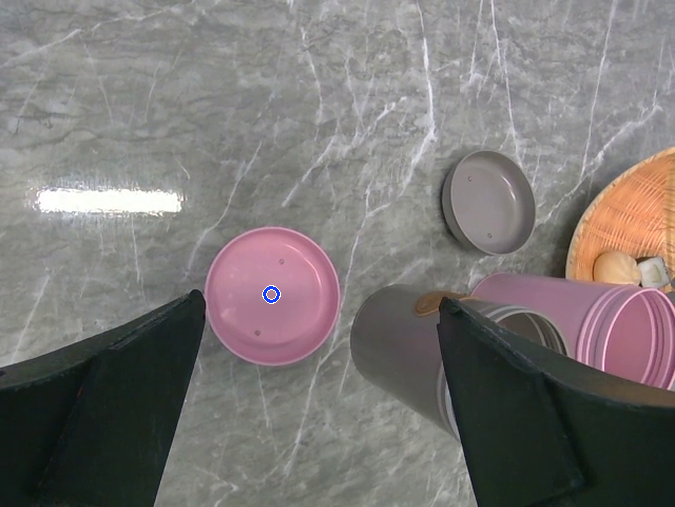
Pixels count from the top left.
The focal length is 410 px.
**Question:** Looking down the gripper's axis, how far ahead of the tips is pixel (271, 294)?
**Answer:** 118mm

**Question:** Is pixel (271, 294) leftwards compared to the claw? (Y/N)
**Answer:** Y

